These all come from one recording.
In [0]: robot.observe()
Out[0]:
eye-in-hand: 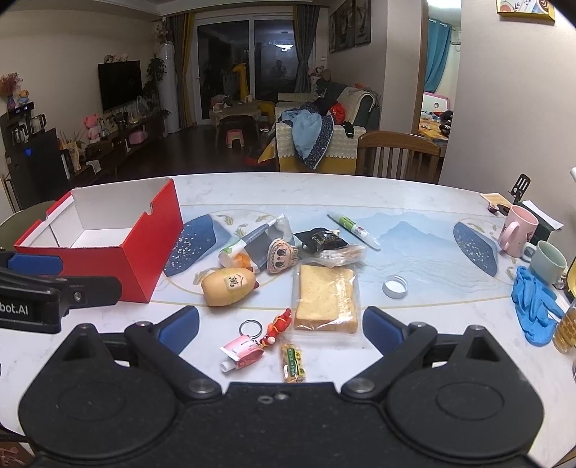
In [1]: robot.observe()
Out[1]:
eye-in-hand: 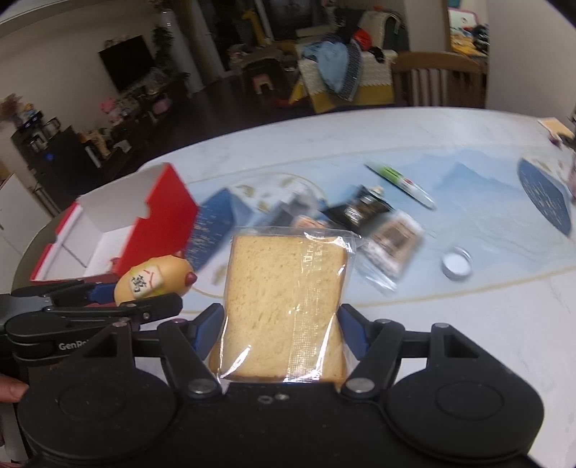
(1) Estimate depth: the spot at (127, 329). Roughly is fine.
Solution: 0.08 metres
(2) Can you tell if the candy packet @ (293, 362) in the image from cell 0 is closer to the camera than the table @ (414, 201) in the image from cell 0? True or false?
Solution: true
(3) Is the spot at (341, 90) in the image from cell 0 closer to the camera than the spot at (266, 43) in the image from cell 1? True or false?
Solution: true
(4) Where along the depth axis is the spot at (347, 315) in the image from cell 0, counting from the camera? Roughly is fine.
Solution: 0.32 metres
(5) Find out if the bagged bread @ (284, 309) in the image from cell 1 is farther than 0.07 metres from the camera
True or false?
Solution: true
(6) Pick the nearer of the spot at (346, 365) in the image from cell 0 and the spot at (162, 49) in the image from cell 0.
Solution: the spot at (346, 365) in the image from cell 0
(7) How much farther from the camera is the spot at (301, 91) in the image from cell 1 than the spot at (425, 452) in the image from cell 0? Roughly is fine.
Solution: 1.76 metres
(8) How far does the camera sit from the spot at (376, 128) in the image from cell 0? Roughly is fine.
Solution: 1.97 metres
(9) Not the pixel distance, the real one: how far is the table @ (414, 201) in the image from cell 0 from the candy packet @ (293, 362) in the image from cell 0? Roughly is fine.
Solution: 0.53 metres
